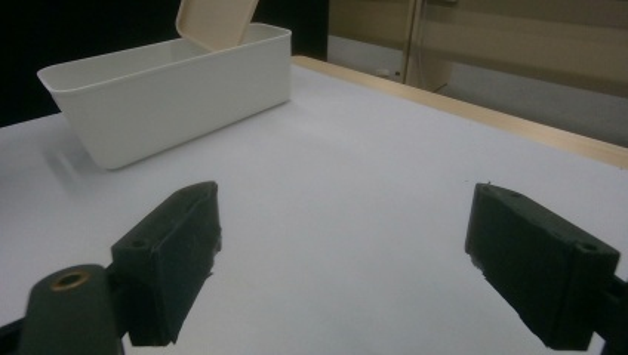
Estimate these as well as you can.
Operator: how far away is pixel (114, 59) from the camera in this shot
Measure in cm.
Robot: about 36.1 cm
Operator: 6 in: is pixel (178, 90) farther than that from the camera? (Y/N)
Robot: Y
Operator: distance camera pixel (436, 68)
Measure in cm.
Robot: about 185.1 cm
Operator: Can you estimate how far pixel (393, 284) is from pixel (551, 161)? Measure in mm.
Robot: about 235 mm
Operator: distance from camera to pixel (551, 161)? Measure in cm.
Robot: about 32.8 cm
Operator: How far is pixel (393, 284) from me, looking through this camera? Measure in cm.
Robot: about 22.3 cm
